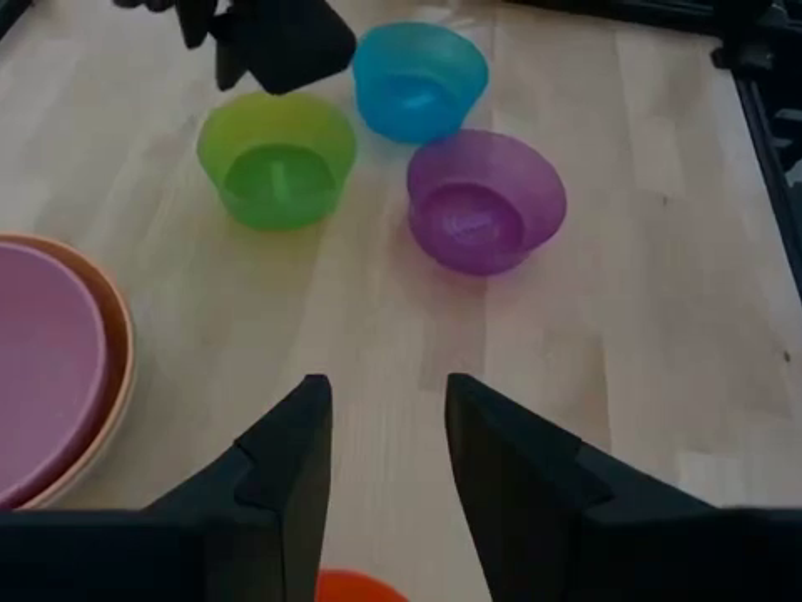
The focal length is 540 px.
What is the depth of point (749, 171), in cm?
49.1
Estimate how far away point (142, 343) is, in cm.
36.9
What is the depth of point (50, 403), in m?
0.282
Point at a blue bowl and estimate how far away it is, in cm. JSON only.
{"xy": [420, 67], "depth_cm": 51.2}
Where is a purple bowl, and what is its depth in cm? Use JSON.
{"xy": [487, 209], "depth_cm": 44.3}
